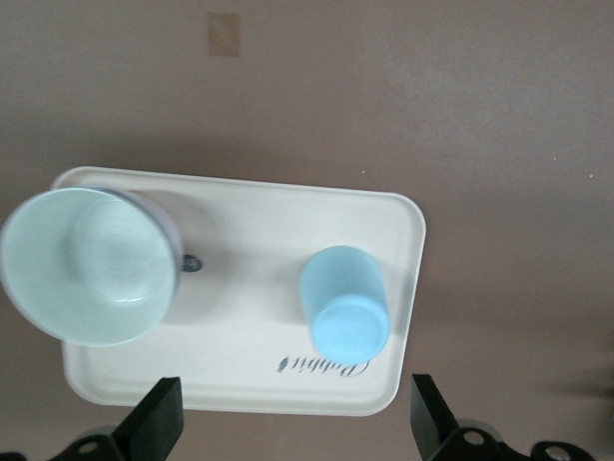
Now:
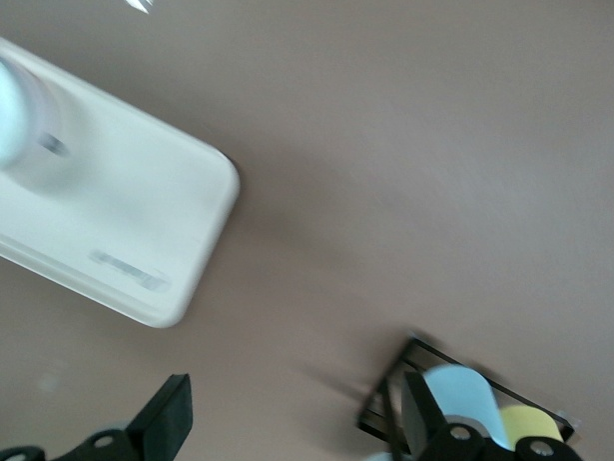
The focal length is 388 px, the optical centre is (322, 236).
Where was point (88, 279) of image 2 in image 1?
[277, 391]
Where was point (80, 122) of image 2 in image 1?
[209, 224]
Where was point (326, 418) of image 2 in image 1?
[582, 427]
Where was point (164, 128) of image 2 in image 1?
[313, 191]
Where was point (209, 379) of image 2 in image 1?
hidden
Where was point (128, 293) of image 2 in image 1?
[328, 388]
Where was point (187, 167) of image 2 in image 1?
[354, 225]
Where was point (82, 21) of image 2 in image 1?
[171, 103]
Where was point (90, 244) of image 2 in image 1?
[267, 354]
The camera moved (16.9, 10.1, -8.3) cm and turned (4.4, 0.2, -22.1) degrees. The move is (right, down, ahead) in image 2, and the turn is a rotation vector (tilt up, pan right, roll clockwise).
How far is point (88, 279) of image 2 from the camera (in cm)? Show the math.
Same point in image 1: (277, 391)
Lens distortion: small
Corrected for the turn = (277, 391) rotated by (-4.4, -0.2, 22.1) degrees = (212, 396)
Disparity in x = 212 - 88 = 124 px
Pixels from centre = 212 - 322 = -110 px
Depth = (focal length * move right - pixels from centre * move ahead) / disparity = (388 * 16.9 - (-110) * (-8.3)) / 124 = (6557.2 - 913) / 124 = 5644.2 / 124 = 45.5 cm
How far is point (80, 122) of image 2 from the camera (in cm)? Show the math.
Same point in image 1: (209, 224)
Lens distortion: small
Corrected for the turn = (209, 224) rotated by (-4.4, -0.2, 22.1) degrees = (215, 211)
Disparity in x = 215 - 80 = 135 px
Pixels from centre = 215 - 322 = -107 px
Depth = (focal length * move right - pixels from centre * move ahead) / disparity = (388 * 16.9 - (-107) * (-8.3)) / 135 = (6557.2 - 888.1) / 135 = 5669.1 / 135 = 42.0 cm
